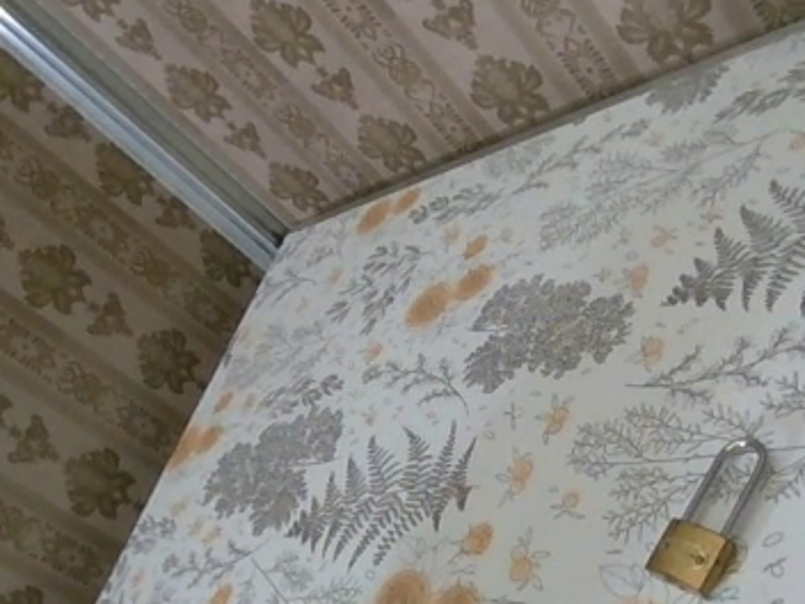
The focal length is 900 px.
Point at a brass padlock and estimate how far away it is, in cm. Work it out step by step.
Location: (691, 554)
Edge pixels: (677, 581), (760, 444)
Span in the image = √((760 - 677)² + (581 - 444)²) = 160 px
True span ≈ 7.0 cm
Depth = focal length × true span / span in the image = 900 × 7.0 / 160 = 39.4 cm
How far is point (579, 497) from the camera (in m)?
0.45
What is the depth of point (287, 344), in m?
0.77
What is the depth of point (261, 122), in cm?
86.0
